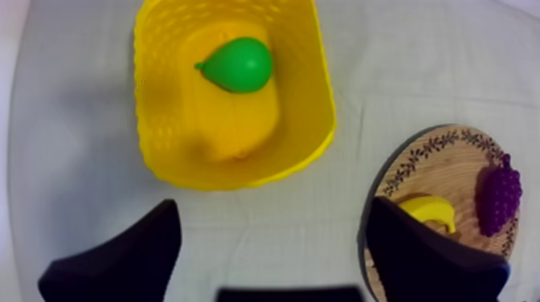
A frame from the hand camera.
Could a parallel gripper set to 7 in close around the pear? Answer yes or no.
Yes.

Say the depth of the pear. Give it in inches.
13.3 in.

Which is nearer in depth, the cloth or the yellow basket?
The yellow basket.

